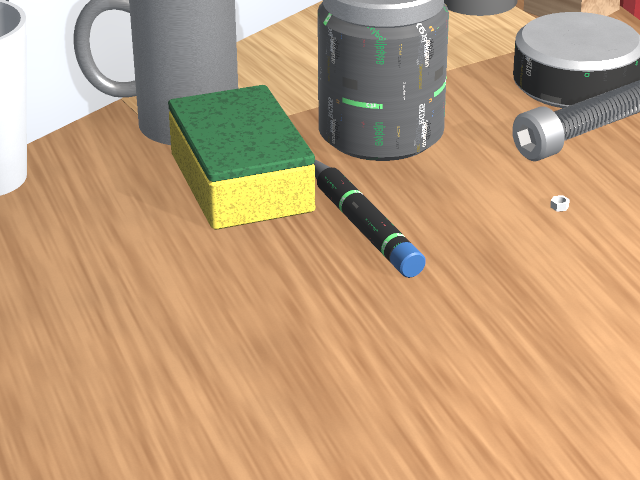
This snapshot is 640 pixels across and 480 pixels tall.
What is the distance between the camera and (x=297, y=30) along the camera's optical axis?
3.699 ft

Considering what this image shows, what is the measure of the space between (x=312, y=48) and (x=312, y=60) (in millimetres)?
19

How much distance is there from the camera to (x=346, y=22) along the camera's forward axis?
0.926m

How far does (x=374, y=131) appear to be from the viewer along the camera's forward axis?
0.950 meters

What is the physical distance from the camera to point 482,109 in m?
1.024

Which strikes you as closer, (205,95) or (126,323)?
(126,323)

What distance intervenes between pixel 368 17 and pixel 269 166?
0.108m

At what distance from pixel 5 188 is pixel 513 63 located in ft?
1.197

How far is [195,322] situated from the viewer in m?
0.824

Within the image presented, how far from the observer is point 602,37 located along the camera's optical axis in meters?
1.034

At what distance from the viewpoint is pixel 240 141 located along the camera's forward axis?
910mm

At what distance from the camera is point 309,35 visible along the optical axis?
3.675 ft

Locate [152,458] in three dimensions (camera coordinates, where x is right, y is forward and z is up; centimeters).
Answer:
(-7.8, 73.2, -10.2)

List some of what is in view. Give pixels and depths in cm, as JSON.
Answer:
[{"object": "sponge", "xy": [241, 156], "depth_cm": 89.5}, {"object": "can", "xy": [575, 57], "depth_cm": 100.9}]

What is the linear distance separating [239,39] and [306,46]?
1.92 inches

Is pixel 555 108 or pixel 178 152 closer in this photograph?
pixel 178 152

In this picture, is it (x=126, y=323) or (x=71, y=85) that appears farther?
(x=71, y=85)

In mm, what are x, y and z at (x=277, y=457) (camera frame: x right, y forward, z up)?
(-20, 732, -102)
